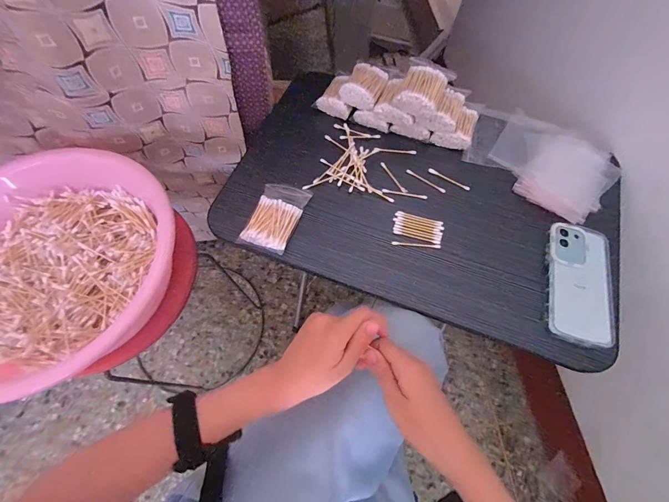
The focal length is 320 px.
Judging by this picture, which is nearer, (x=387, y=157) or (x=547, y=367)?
(x=387, y=157)

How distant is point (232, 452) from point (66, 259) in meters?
0.36

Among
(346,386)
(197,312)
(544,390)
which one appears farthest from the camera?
(197,312)

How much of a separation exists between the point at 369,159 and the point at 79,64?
0.40 meters

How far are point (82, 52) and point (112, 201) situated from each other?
0.21 m

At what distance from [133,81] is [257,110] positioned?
181 millimetres

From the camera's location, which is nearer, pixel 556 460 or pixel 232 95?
pixel 232 95

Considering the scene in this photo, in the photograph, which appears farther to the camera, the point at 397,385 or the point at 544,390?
the point at 544,390

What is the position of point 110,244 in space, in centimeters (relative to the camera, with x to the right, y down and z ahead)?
(-34.3, -1.1, 48.3)

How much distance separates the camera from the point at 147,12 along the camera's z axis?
39.2 centimetres

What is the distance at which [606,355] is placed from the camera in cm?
38.2

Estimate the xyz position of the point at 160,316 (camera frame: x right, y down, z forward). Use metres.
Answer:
(-0.263, 0.099, 0.478)

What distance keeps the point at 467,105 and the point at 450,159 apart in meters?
0.12

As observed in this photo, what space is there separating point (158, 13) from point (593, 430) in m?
0.99

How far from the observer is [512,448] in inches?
29.98

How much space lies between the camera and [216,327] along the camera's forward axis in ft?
2.94

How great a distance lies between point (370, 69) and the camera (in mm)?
530

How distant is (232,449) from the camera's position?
0.40m

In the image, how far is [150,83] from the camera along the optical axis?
0.46 meters

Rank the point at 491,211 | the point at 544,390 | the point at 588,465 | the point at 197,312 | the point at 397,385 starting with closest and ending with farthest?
the point at 397,385 < the point at 491,211 < the point at 588,465 < the point at 544,390 < the point at 197,312

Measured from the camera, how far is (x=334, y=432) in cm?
36.3

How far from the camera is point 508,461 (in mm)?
740

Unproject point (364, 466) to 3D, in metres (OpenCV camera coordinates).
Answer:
(0.034, 0.246, 0.360)
